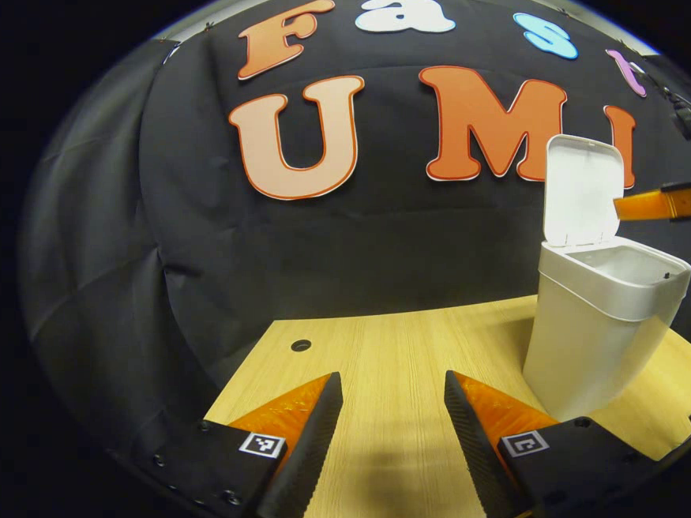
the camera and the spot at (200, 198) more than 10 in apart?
Yep
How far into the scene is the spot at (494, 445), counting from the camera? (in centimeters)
The spot at (494, 445) sits about 5.3 cm away.
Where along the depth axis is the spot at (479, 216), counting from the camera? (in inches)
Its depth is about 19.3 in.
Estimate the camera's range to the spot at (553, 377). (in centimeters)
Looks like 23.2 cm.
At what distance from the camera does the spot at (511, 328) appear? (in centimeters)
Depth: 47.5 cm.
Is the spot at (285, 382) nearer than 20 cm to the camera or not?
Nope
